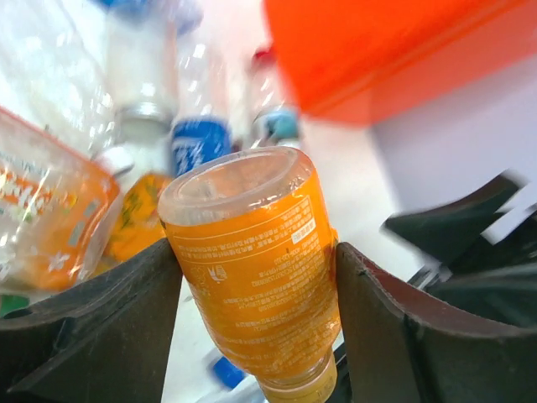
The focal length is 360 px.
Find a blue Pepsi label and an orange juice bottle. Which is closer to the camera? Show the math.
Blue Pepsi label: at (200, 136), depth: about 37.5 cm
Orange juice bottle: at (249, 231), depth: about 11.2 cm
Compare the depths: 11.2 < 37.5
Answer: orange juice bottle
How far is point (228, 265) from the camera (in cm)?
11.7
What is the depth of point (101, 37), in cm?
39.3
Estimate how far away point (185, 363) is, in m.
0.36
